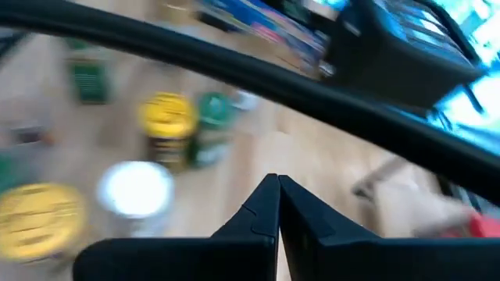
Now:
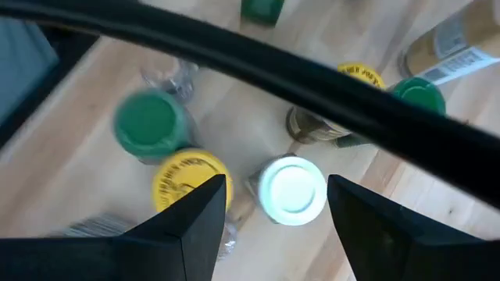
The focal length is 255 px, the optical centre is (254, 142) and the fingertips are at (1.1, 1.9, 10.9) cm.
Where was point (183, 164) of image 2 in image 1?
[25, 195]
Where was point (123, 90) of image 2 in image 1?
out of view
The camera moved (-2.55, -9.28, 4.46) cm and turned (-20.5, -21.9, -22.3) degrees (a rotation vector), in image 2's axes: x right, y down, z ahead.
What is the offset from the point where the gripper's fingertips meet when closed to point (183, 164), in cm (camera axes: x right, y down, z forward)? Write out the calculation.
Same point in image 1: (25, 195)
Lens distortion: small
Corrected for the turn = (25, 195) rotated by (20.5, 21.9, 22.3) degrees = (168, 44)
Disparity in y = 44 - 164 = -120 px
Pixels from centre = 44 - 142 = -98 px
Depth = (focal length × move down - pixels from centre × move ahead) / disparity = (255 × (-9.28) - (-98) × 4.46) / (-120) = (-2366.4 - (-437.08)) / (-120) = -1929.32 / (-120) = 16.1 cm
Right of the camera = (x - centre x) × depth / focal length = (183 - 254) × 16.1 / 255 = -4.5 cm
Down from the camera = (y - centre y) × depth / focal length = (164 - 142) × 16.1 / 255 = 1.4 cm
Offset = (right, down, depth) - fingertips = (-4.5, 1.4, 16.1) - (1.1, 1.9, 10.9) = (-5.6, -0.5, 5.2) cm
Would closing now pinch that exact spot? no
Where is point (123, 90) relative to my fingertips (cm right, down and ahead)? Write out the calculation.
Same point in image 1: out of view, so can't triangulate
Depth ≈ 26.4 cm
Right of the camera ≈ -13.8 cm
Down from the camera ≈ -5.4 cm
Offset = (right, down, depth) - fingertips = (-13.8, -5.4, 26.4) - (1.1, 1.9, 10.9) = (-14.9, -7.3, 15.5) cm
Would closing now pinch that exact spot? no
